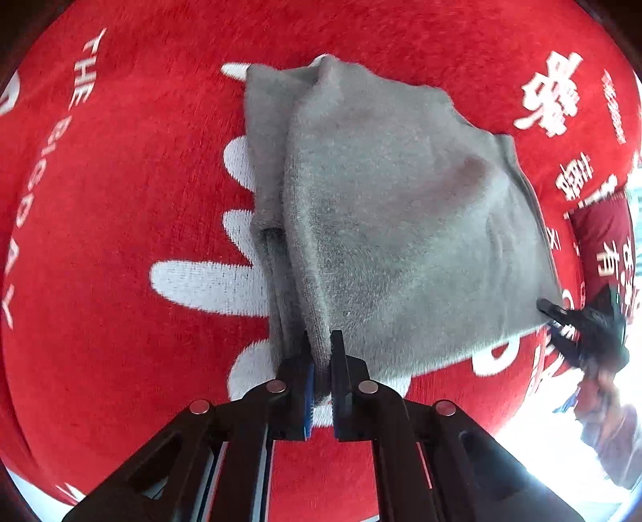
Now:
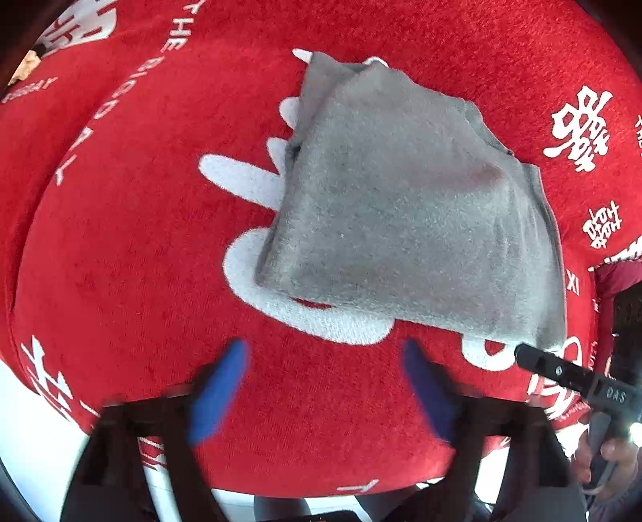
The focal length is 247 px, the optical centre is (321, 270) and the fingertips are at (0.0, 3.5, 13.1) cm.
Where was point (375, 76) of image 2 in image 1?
[332, 81]
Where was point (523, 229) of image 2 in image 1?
[509, 214]
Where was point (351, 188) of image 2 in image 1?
[349, 255]
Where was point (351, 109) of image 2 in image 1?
[324, 139]
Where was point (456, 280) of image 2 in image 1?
[463, 305]
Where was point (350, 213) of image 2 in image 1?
[354, 285]
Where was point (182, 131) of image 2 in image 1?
[114, 231]
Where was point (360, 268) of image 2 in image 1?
[373, 339]
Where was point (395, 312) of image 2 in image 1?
[415, 370]
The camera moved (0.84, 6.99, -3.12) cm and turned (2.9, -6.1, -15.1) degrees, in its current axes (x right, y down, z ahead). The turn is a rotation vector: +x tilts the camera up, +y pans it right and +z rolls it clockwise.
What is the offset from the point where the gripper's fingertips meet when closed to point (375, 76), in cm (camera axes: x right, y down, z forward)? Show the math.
Match in image 1: (332, 81)
Lens distortion: too large to triangulate
Depth ≈ 20.4 cm
Right of the camera ≈ 5.9 cm
Down from the camera ≈ -21.4 cm
Offset = (right, down, depth) - fingertips = (5.9, -21.4, 20.4) - (0.0, 3.5, 13.1) = (5.9, -24.9, 7.3) cm
Between the fingers? no
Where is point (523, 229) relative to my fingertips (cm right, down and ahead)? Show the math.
Match in image 1: (509, 214)
Lens distortion: too large to triangulate
Depth ≈ 20.1 cm
Right of the camera ≈ 22.3 cm
Down from the camera ≈ -4.5 cm
Offset = (right, down, depth) - fingertips = (22.3, -4.5, 20.1) - (0.0, 3.5, 13.1) = (22.3, -8.0, 7.0) cm
Between the fingers? no
